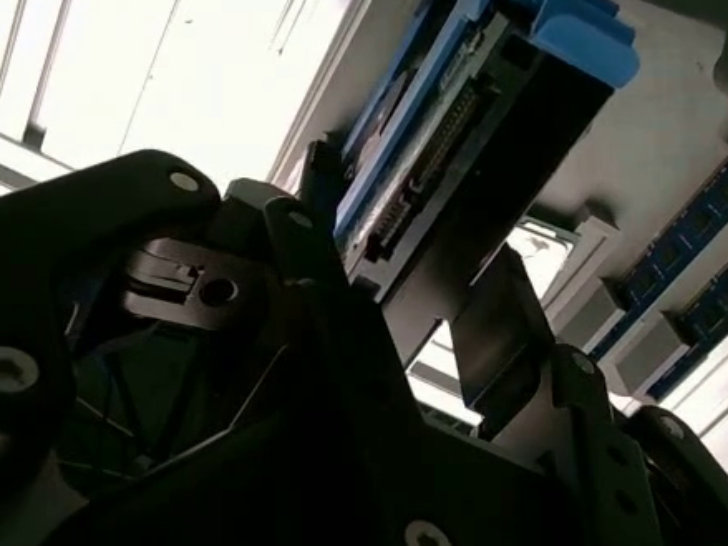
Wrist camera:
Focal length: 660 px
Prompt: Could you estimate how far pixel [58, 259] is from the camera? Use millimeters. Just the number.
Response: 79

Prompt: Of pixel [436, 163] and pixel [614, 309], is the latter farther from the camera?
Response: Yes.

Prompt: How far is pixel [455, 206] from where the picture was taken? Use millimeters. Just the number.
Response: 124

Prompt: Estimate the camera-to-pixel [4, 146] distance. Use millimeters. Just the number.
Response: 283

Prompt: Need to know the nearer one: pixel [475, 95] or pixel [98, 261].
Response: pixel [98, 261]

